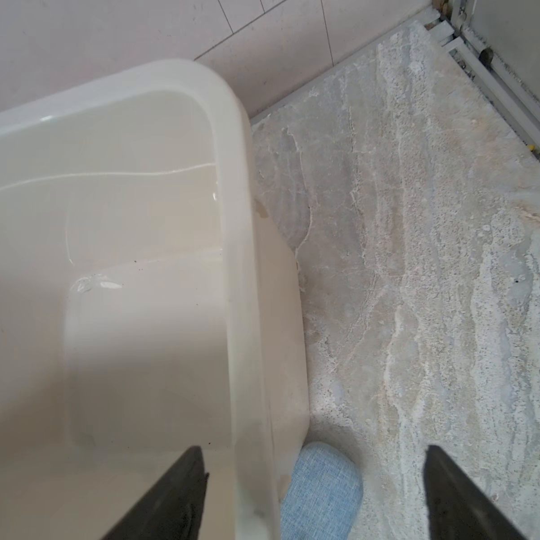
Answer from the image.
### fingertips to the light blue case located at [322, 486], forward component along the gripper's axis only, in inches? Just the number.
3.5

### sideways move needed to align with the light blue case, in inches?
0.3 to the right

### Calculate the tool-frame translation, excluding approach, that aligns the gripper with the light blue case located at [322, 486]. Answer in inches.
0.3 to the right, 6.1 down

